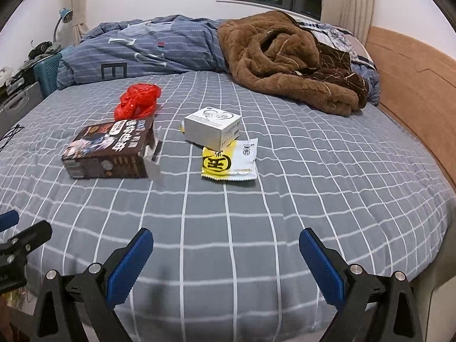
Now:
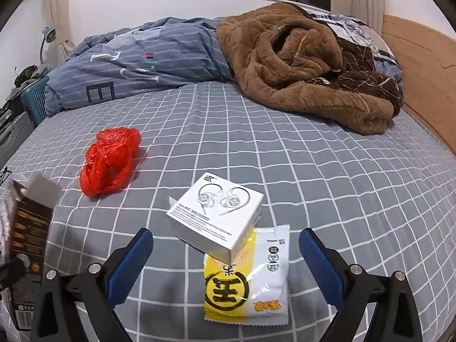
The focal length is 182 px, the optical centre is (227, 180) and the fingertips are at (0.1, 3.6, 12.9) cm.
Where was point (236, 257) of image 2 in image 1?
[223, 146]
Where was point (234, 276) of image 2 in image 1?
[221, 156]
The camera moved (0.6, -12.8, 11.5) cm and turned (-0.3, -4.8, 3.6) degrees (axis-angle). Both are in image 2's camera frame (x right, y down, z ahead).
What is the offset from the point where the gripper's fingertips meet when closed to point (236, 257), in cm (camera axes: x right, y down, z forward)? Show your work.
Same point in image 1: (223, 146)
Lens distortion: small
With the camera's turn undone = (223, 146) rotated by (0.3, 4.8, -3.6) degrees = (236, 145)
Shift in y = 145 - 257 = -112 px
Pixels from centre = 145 - 180 = -35 px
Depth = (focal length * move down - pixels from centre * move ahead) / shift = (182 * (-12.8) - (-35) * 11.5) / (-112) = (-2329.6 - (-402.5)) / (-112) = -1927.1 / (-112) = 17.2 cm
Right of the camera ~ 0.9 cm
Down from the camera ~ 7.8 cm
From the fingertips = (right, down, depth) - fingertips = (0.9, 7.8, 17.2) - (0.1, 3.6, 12.9) = (0.8, 4.2, 4.3) cm
Between the fingers? no
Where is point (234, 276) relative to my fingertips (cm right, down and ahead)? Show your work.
Same point in image 1: (221, 156)
Lens distortion: too large to triangulate
Depth ~ 15.6 cm
Right of the camera ~ 0.6 cm
Down from the camera ~ 9.1 cm
From the fingertips = (right, down, depth) - fingertips = (0.6, 9.1, 15.6) - (0.1, 3.6, 12.9) = (0.5, 5.5, 2.7) cm
Between the fingers? no
